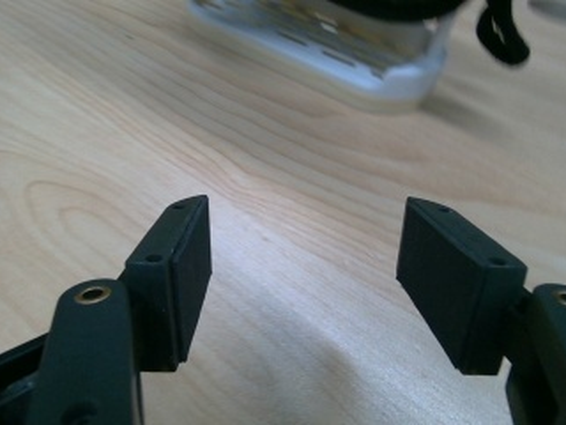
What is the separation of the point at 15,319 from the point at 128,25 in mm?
195

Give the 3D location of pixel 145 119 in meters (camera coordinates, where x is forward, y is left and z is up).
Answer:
(0.188, 0.068, 0.046)

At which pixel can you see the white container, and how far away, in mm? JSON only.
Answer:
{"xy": [342, 45], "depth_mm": 226}

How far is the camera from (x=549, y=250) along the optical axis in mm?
163

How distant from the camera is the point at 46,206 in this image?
151 mm

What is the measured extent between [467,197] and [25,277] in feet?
0.598

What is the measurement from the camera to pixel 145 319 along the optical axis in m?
0.070

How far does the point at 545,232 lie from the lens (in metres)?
0.168

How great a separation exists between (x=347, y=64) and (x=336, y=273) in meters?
0.126

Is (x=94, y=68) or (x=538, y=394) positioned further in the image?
(x=94, y=68)

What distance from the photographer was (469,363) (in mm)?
78

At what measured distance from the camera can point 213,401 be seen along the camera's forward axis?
0.114 meters

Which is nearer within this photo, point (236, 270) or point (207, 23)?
point (236, 270)

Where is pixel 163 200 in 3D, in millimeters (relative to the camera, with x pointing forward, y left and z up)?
(158, 50, 5)

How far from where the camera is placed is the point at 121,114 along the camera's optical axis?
18.8 centimetres

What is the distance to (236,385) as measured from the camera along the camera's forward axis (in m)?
0.118

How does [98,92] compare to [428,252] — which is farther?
[98,92]

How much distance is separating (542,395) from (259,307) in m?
0.088
